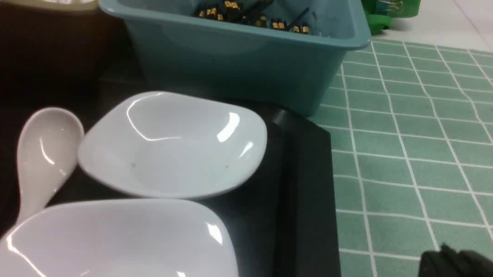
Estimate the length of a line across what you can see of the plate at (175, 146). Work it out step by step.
Actual size ≈ 13.1 cm
Edge pixels: (88, 132), (259, 163)
Size in pixels = √((259 - 88)² + (163 - 132)²) = 174 px
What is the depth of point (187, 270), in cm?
25.8
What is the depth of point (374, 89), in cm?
50.7
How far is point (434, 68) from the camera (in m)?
0.577
